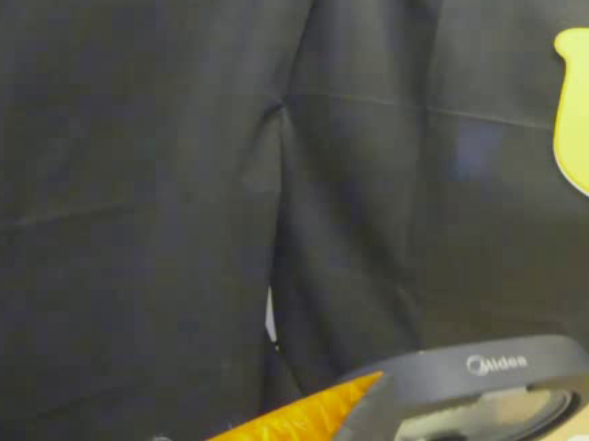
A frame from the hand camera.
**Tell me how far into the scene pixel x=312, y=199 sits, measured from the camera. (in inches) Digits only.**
36

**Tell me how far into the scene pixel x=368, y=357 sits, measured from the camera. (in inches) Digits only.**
38

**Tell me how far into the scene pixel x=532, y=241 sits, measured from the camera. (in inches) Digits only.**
26

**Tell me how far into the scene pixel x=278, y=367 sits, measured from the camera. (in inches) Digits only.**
44

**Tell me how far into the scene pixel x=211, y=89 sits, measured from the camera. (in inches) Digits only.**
30

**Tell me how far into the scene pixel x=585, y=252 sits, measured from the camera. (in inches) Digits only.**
24

